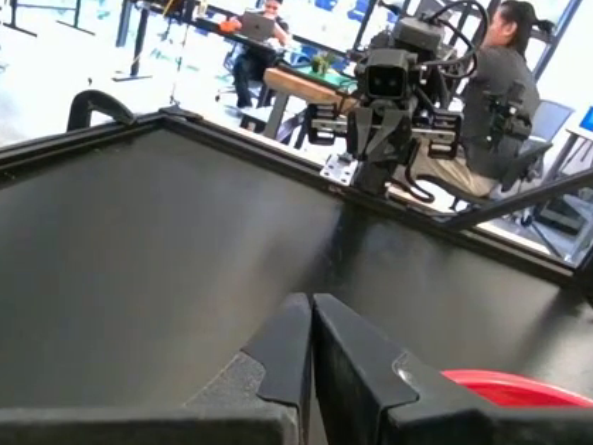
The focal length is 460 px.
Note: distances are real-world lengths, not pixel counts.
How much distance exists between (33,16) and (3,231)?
5861 millimetres

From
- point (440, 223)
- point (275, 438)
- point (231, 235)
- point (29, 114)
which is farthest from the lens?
point (29, 114)

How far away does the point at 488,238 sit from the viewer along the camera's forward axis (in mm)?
780

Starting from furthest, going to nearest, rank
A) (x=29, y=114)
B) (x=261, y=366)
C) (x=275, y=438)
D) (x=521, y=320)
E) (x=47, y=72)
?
(x=47, y=72)
(x=29, y=114)
(x=521, y=320)
(x=261, y=366)
(x=275, y=438)

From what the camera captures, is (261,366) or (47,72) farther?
(47,72)

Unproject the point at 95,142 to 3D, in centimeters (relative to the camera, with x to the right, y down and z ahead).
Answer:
(-28.0, -11.1, 62.2)

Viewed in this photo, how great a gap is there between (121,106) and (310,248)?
15.13 inches

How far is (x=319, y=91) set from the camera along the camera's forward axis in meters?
2.13

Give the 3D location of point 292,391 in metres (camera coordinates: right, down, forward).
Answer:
(-0.001, 0.023, 0.061)

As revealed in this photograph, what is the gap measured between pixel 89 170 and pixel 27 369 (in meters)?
0.33

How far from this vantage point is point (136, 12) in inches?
194.47

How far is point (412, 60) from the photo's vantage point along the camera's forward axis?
1.840ft

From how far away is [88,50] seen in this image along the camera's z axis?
16.696ft

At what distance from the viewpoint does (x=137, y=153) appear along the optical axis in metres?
0.65

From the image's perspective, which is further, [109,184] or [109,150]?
[109,150]

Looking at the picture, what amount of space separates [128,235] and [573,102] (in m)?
4.35

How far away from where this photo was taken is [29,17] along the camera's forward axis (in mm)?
5016

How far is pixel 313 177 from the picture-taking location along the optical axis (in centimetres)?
78.4

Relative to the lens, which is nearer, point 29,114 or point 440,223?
point 440,223

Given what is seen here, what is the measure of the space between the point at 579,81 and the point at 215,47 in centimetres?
339.5

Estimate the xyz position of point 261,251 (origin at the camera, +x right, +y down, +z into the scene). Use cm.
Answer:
(-4.1, 3.3, 51.7)

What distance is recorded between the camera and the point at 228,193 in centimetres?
63.8

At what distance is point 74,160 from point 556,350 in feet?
2.06
